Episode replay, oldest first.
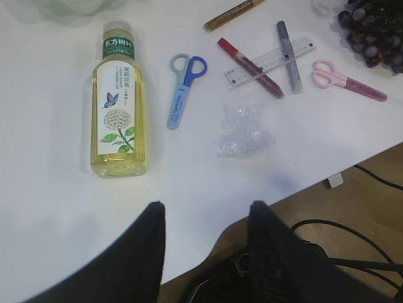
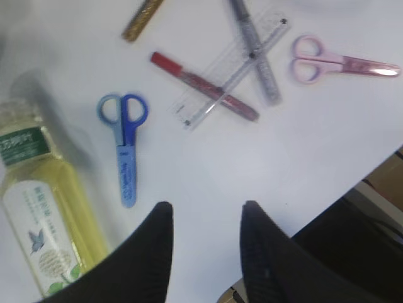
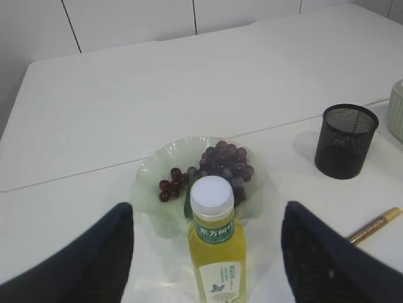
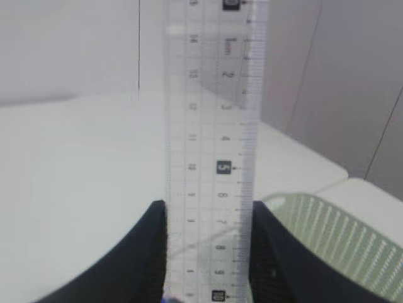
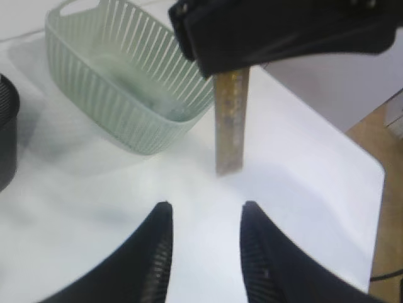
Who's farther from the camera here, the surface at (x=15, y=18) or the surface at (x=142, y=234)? the surface at (x=15, y=18)
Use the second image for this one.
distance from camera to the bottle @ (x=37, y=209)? 276 mm
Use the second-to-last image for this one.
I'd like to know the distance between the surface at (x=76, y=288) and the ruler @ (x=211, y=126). 59 mm
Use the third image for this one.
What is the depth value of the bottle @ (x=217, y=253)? 310 mm
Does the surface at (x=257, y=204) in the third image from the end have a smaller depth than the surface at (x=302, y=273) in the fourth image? no
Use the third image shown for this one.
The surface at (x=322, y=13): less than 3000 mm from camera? yes
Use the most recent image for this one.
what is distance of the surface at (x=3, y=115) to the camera 258 mm
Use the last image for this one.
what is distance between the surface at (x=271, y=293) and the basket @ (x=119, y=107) 305 mm
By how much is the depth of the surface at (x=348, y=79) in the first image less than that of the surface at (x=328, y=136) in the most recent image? 161 mm
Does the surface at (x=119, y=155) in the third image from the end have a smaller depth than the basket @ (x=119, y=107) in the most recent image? no
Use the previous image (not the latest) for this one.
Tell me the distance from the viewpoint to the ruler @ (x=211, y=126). 102 mm
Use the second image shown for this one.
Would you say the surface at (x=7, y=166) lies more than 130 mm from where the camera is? yes
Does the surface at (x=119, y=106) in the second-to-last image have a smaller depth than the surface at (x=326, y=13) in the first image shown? no
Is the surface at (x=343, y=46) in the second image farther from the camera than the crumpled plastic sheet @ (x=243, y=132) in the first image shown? no
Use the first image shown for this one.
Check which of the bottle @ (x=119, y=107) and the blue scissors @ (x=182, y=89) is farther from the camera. the blue scissors
